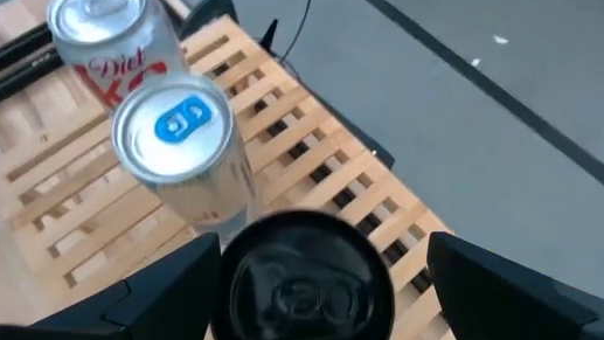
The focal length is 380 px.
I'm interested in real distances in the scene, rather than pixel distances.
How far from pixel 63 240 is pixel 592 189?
164.1cm

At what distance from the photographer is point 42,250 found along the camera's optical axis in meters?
0.272

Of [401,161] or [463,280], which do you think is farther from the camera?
[401,161]

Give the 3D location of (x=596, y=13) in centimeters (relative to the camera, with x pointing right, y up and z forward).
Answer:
(132.5, 70.4, 173.6)

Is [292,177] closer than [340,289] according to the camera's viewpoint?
No

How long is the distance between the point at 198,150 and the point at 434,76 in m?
1.598

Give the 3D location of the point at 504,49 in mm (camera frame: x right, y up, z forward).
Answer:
(870, 518, 1651)

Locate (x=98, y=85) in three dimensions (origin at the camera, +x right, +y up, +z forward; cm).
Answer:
(-12.0, 4.9, 21.9)

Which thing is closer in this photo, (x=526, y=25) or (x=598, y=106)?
(x=598, y=106)

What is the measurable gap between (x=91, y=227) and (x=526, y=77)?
1.749 m

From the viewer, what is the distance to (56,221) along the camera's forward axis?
282 millimetres

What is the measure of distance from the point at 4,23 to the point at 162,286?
73.3 cm

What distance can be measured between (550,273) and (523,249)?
10.7cm

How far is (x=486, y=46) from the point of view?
1659 mm

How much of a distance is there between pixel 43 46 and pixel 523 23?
6.089 feet

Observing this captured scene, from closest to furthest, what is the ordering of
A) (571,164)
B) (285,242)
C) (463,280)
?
1. (463,280)
2. (285,242)
3. (571,164)

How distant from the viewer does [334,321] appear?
0.338 feet

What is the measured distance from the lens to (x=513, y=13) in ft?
5.709

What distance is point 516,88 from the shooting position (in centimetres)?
156.3

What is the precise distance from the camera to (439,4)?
1.770m

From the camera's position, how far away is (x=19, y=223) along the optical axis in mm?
281

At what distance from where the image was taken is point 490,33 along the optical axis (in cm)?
169.1

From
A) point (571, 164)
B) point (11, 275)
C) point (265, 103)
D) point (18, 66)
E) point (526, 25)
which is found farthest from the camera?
point (526, 25)
